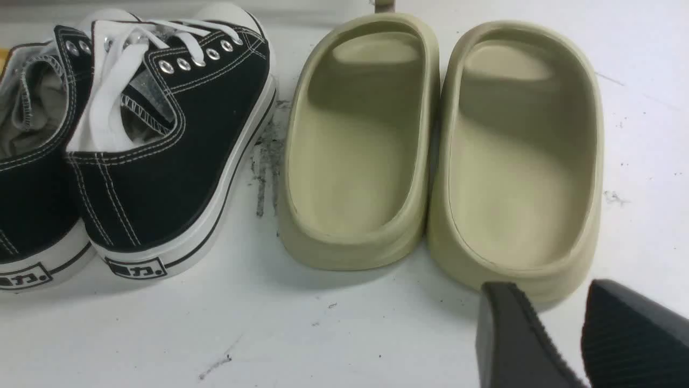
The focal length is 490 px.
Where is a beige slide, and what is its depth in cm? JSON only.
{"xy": [516, 162], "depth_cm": 30.5}
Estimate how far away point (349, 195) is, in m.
0.293
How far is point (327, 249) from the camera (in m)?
0.261
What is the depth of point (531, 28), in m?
0.317
